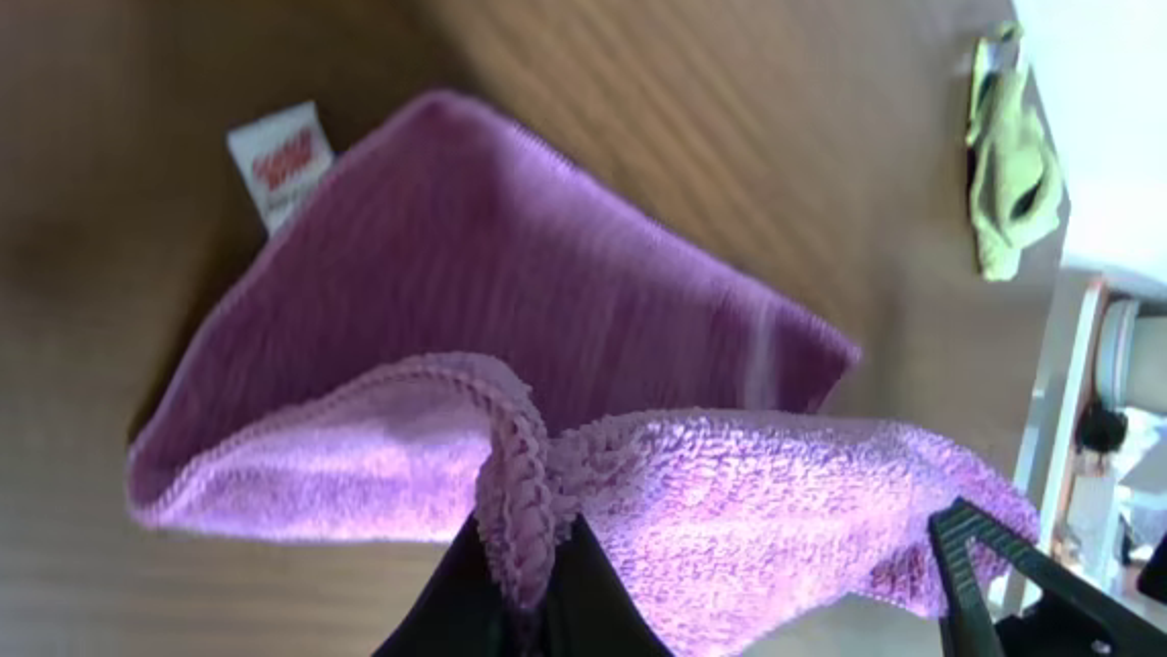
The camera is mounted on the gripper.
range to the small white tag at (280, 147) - 15cm.
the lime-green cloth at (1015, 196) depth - 50cm.
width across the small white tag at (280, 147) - 2cm.
